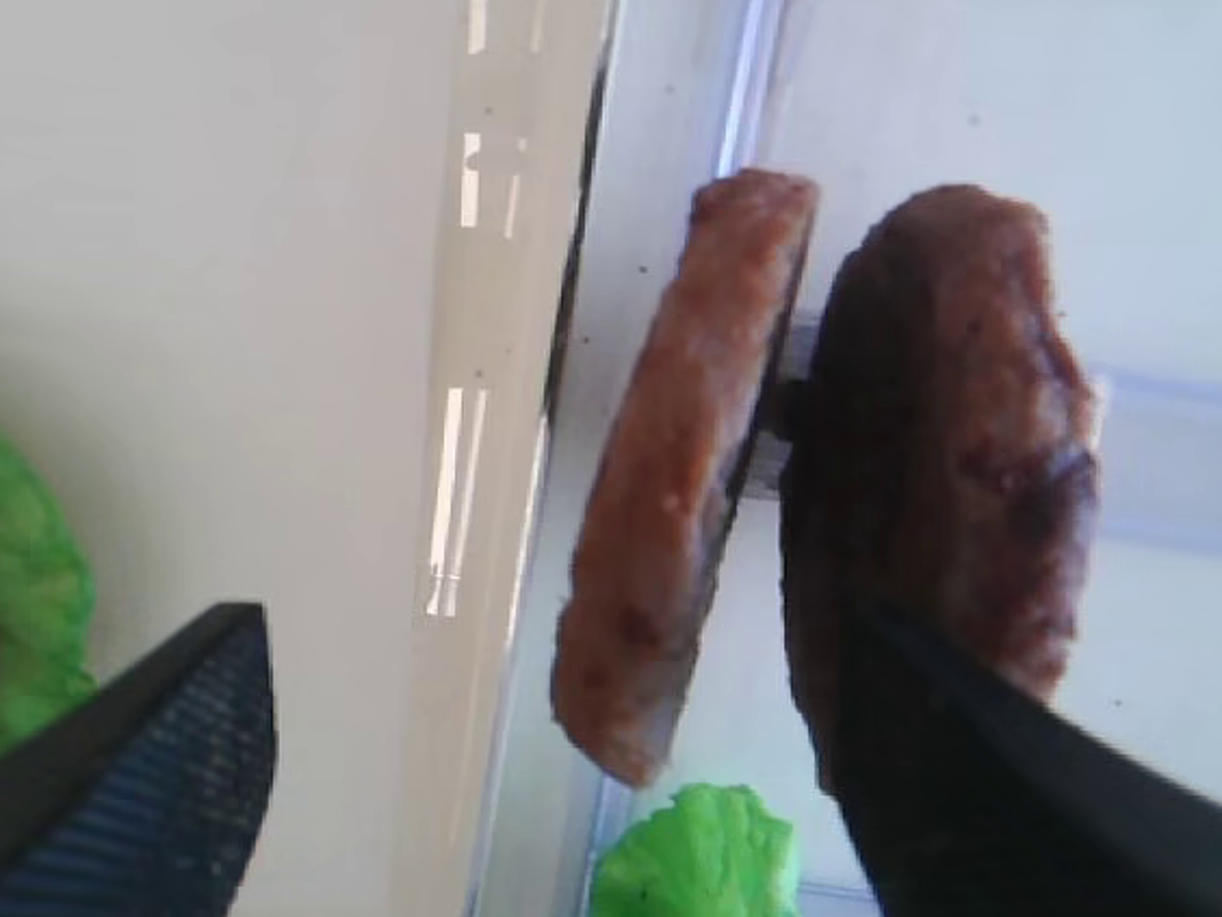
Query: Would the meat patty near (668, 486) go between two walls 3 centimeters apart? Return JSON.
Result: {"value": true}
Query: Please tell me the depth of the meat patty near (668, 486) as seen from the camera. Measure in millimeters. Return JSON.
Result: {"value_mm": 116}
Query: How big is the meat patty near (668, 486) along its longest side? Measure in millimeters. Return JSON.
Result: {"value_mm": 77}
